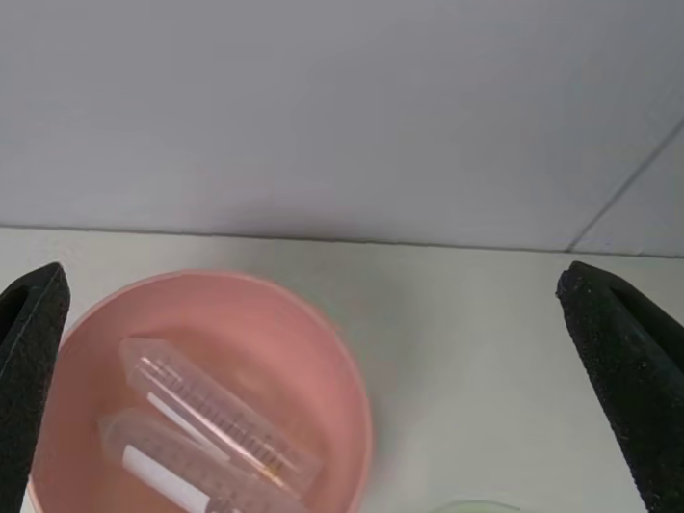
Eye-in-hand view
Prompt: A person stands in front of the camera, facing it. Which of their hands, right or left, is nearer to the emptied test tube at (220, 420)? Format: JSON
Response: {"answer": "right"}

Prompt: Suppose the emptied test tube at (220, 420) and a cup placed at the exact middle of the image trade positions. Which way does the cup travel, left or right? Format: JSON
Response: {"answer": "left"}

